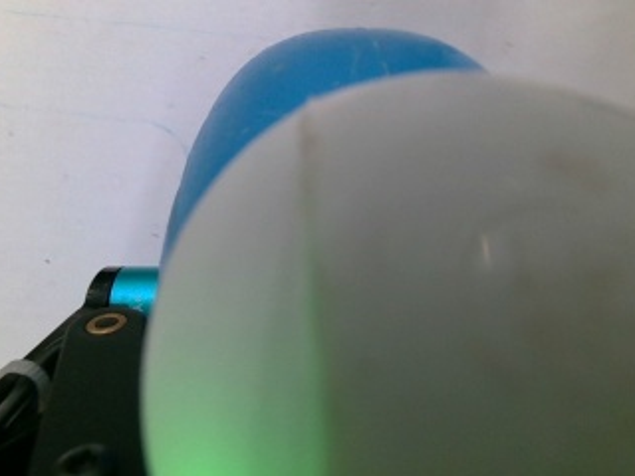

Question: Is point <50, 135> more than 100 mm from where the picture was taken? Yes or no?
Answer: Yes

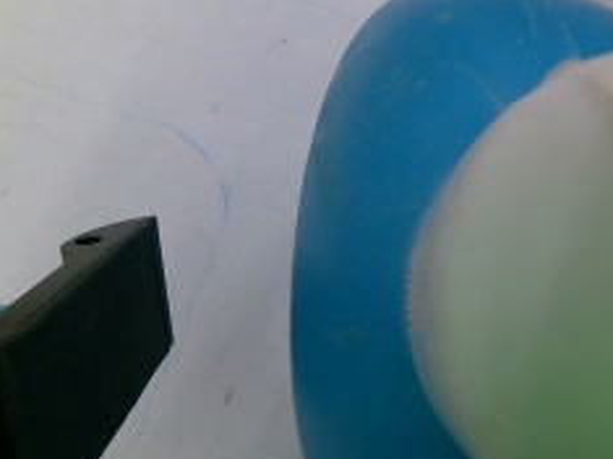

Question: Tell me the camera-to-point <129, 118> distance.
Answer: That's 229 mm.

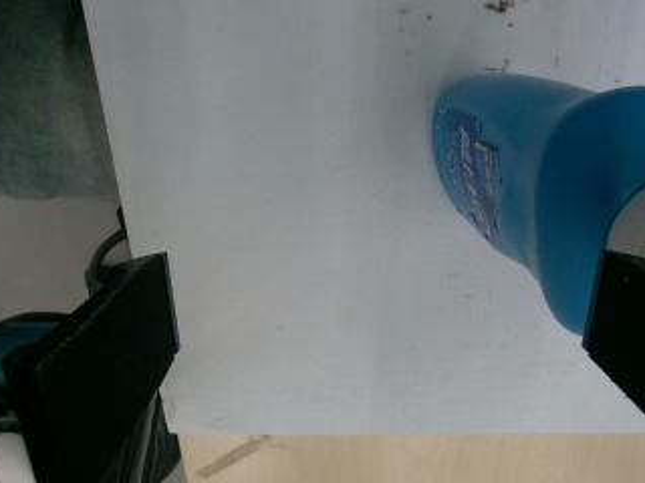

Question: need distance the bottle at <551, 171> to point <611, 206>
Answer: They're about 19 mm apart.

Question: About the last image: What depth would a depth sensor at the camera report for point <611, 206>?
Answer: Close to 119 mm.

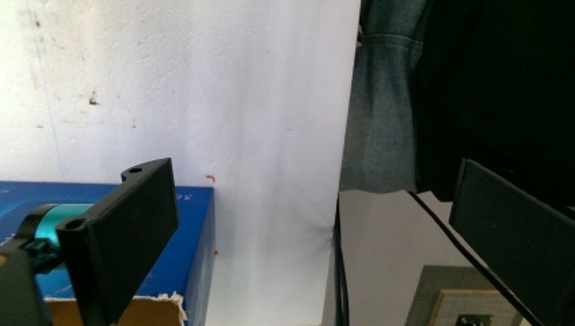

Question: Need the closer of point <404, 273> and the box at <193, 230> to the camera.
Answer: The box at <193, 230>, I think.

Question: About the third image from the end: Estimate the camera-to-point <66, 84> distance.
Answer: 233 mm or so.

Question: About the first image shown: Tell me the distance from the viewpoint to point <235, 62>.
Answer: The camera is 292 mm from point <235, 62>.

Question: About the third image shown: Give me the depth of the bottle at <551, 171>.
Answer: 127 mm.

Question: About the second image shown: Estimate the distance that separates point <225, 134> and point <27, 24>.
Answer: Just about 91 mm.

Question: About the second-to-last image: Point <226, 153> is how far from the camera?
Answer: It's 278 mm away.

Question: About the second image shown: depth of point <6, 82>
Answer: Approximately 235 mm.

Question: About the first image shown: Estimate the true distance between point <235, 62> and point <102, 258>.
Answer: My estimate is 159 mm.

